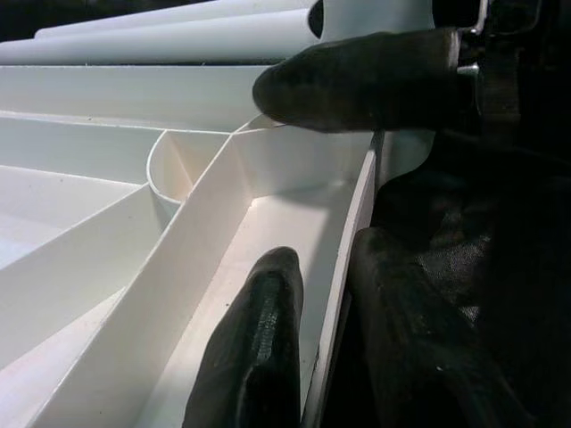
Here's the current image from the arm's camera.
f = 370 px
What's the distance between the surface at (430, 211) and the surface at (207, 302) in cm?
About 8.5 centimetres apart.
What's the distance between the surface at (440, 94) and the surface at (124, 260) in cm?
About 12.4 centimetres apart.
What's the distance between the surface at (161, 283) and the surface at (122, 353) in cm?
About 2.2 centimetres apart.
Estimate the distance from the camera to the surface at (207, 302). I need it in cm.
Depth: 12.8 centimetres.
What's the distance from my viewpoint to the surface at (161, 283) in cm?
That's 10.8 centimetres.
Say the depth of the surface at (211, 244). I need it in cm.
13.6 centimetres, roughly.
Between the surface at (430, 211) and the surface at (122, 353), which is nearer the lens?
The surface at (122, 353) is the nearer one.
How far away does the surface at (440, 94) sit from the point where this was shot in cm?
10.0 centimetres, roughly.
